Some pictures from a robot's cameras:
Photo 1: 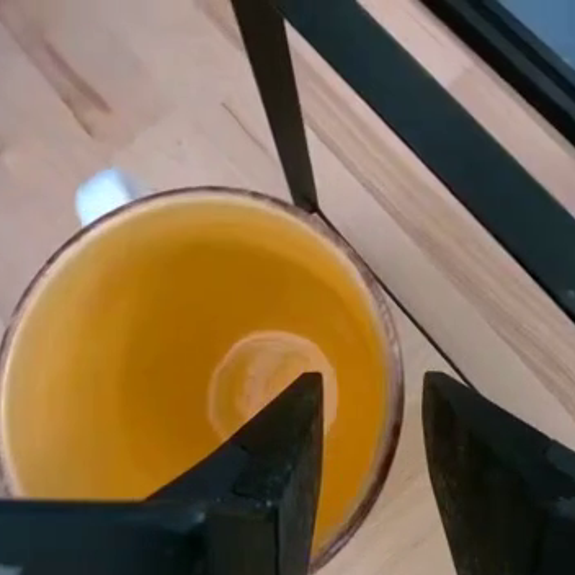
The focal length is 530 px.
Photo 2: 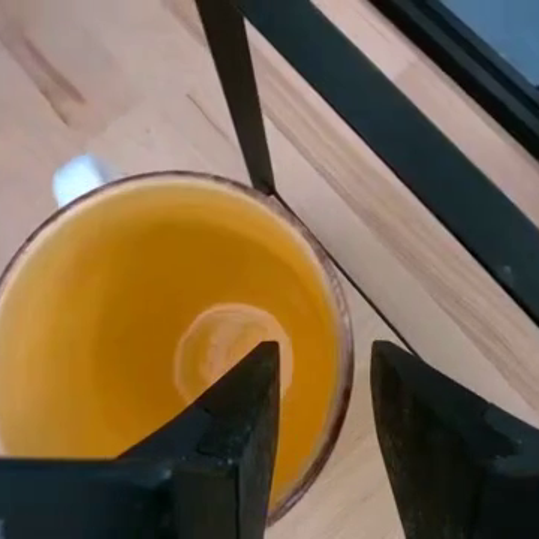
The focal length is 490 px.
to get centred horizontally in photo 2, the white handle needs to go right.
